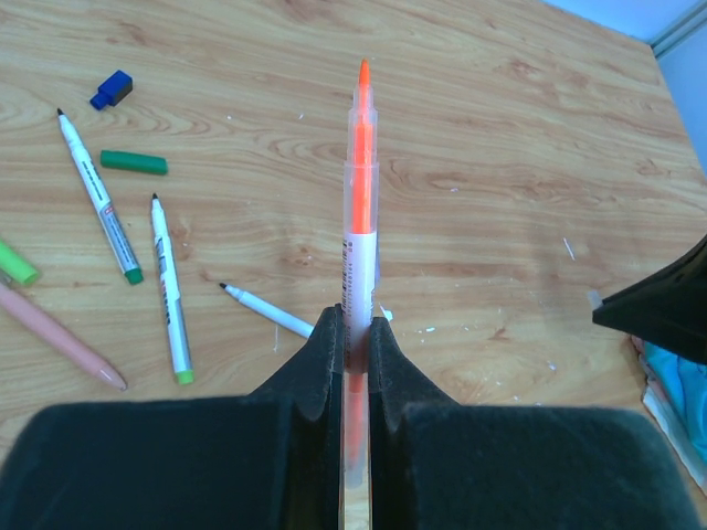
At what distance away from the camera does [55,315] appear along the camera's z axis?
0.257 metres

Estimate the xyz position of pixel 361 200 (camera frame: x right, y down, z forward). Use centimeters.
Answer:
(0.0, -1.9, 12.0)

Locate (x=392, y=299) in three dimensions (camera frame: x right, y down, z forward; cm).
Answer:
(2.7, 2.6, 36.1)

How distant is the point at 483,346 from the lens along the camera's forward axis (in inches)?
15.12

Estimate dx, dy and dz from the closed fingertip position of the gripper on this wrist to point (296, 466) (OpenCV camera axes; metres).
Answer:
(-0.006, 0.001, -0.106)

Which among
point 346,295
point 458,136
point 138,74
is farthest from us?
point 458,136

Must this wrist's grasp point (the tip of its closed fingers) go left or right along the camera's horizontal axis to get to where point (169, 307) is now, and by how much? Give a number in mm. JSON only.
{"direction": "left", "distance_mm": 123}

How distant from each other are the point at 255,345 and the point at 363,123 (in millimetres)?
223

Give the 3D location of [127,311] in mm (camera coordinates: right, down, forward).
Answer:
(-149, 27, 274)

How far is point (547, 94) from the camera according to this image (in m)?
0.571

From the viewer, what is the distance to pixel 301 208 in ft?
1.160

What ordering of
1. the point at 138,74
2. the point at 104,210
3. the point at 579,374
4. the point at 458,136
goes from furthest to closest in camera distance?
the point at 458,136
the point at 579,374
the point at 138,74
the point at 104,210

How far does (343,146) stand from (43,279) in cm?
25.2

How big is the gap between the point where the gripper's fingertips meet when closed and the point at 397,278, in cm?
22.3

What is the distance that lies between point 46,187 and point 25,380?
4.86 inches

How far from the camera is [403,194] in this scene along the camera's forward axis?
405 mm

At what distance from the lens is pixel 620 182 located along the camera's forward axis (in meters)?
0.572

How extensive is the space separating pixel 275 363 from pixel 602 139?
21.56 inches

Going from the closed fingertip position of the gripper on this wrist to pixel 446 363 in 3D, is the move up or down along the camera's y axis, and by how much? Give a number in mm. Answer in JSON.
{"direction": "down", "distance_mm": 61}

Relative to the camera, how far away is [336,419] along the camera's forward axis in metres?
0.064

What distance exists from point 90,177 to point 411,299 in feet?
0.835

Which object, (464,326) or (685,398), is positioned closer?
(464,326)

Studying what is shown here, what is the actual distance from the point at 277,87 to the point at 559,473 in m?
0.406

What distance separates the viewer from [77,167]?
287 mm

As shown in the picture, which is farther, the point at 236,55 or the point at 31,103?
the point at 236,55

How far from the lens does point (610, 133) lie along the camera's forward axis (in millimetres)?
606

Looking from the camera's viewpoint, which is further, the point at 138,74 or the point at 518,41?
the point at 518,41
